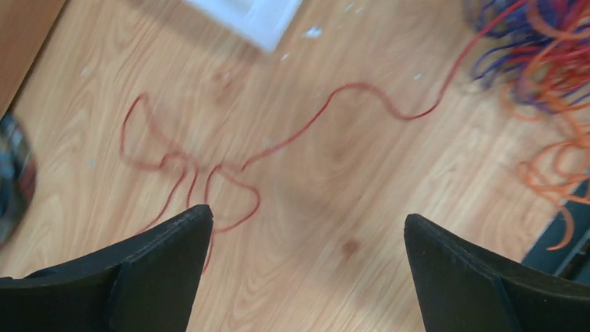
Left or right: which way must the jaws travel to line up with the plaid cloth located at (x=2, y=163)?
Left, no doubt.
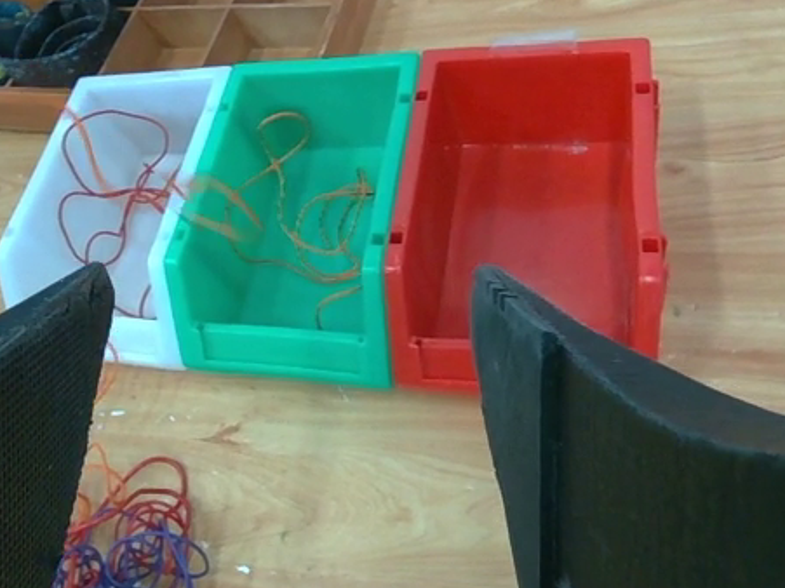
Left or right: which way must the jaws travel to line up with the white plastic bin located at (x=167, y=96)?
Left, no doubt.
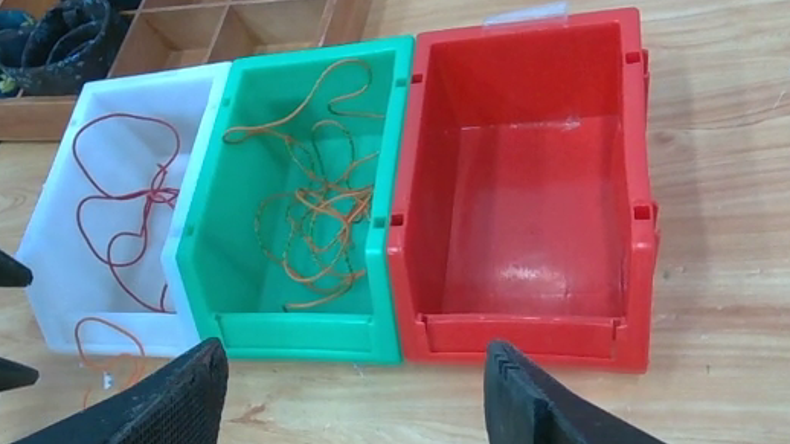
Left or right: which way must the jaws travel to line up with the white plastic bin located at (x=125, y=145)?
Left, no doubt.
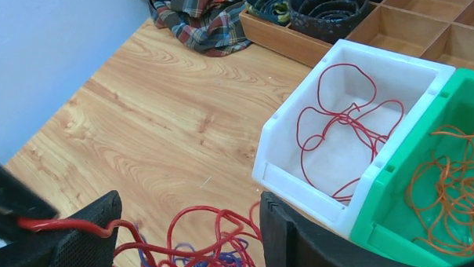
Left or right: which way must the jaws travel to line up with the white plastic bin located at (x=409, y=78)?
Right, no doubt.
